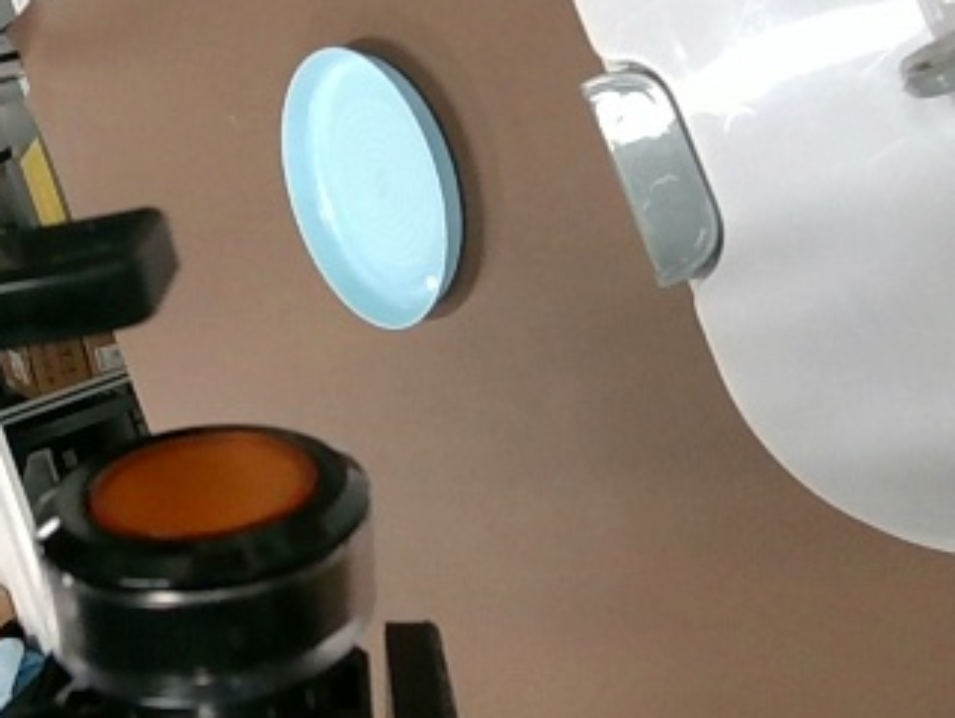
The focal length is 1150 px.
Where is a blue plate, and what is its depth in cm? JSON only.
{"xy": [369, 170], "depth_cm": 74.6}
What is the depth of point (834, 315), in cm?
29.5
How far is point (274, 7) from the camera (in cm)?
80.3
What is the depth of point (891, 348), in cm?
28.4
